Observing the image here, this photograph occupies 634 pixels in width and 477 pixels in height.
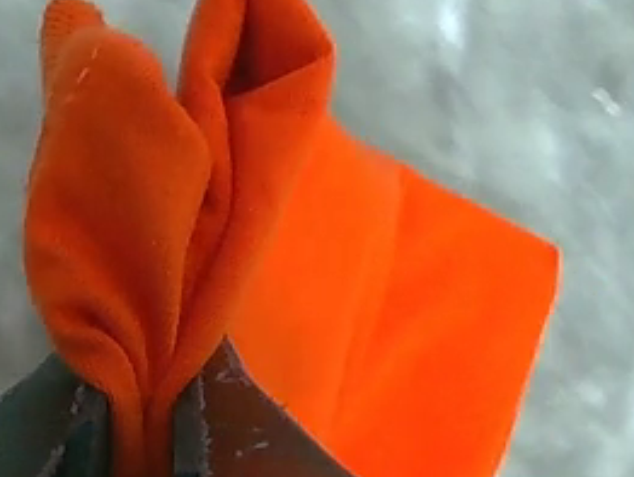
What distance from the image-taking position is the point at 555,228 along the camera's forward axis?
0.983 feet

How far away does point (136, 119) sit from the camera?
4.72 inches

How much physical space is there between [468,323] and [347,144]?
6.2 centimetres

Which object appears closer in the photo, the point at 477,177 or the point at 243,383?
the point at 243,383

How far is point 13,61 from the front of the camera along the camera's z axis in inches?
8.69

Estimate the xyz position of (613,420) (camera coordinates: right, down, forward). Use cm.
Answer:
(9.3, 5.7, 31.7)

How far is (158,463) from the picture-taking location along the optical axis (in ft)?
0.270

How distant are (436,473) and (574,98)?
121 mm

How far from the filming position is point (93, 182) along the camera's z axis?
117mm

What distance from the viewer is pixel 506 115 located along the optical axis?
28.8 centimetres

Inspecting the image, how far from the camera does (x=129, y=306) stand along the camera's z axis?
0.114 metres

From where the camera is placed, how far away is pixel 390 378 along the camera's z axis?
253 millimetres

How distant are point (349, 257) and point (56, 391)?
0.142 meters

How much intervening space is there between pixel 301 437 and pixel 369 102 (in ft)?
0.604

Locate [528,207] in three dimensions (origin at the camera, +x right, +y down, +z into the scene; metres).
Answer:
(0.063, -0.010, 0.295)

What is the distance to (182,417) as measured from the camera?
3.77 inches

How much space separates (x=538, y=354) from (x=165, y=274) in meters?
0.207

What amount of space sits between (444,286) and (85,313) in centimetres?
16.5

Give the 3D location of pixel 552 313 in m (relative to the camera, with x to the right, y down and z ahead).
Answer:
(0.071, 0.023, 0.302)
